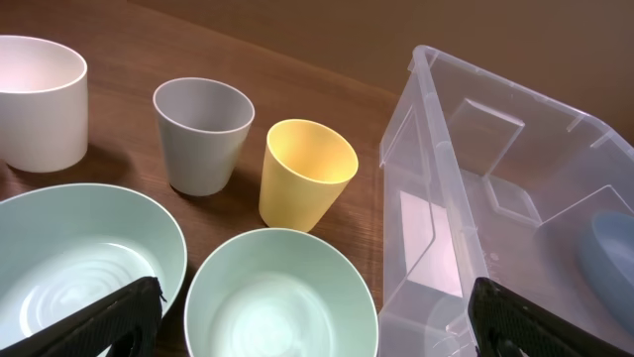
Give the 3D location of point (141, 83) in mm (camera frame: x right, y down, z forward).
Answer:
(-213, -115, 384)

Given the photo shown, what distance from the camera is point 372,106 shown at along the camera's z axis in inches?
21.21

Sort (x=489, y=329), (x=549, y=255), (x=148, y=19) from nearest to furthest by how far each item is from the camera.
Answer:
(x=489, y=329)
(x=549, y=255)
(x=148, y=19)

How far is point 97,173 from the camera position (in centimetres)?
27.5

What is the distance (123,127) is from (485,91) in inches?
16.76

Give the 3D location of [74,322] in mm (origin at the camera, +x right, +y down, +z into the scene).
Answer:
(-50, 30, 66)

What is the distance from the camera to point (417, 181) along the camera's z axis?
11.25 inches

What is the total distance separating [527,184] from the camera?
0.482 meters

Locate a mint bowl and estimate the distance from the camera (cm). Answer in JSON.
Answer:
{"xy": [280, 297], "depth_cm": 24.6}

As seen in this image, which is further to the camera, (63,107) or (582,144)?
(582,144)

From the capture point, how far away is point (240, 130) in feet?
0.798

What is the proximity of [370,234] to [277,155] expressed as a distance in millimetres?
127

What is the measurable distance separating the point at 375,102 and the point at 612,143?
319 millimetres

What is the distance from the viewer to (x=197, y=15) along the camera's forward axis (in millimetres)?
542

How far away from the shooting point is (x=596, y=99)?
0.599 m

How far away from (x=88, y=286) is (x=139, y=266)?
0.101ft

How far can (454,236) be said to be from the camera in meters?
0.176

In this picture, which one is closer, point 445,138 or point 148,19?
point 445,138
